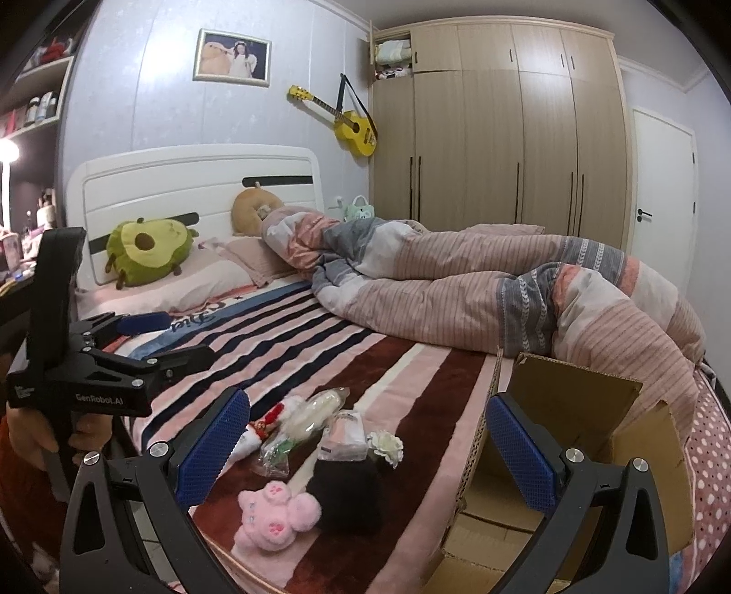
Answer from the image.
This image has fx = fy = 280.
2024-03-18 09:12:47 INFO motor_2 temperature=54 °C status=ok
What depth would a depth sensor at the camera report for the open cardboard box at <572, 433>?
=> 198 mm
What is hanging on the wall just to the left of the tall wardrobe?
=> It is a small yellow guitar or ukulele with a dark strap.
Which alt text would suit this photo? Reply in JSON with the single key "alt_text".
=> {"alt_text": "A bedroom seen from a gripper, with small items and an open cardboard box on a striped bed"}
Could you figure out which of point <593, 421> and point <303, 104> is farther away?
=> Point <303, 104>
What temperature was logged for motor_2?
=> The logged temperature for motor_2 was 54 °C.
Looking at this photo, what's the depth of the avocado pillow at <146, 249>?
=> 726 mm
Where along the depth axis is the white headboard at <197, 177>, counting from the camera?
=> 999 mm
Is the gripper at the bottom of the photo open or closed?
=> It is open.
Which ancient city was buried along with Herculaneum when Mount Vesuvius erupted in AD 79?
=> The Roman city of Pompeii was buried in that eruption.
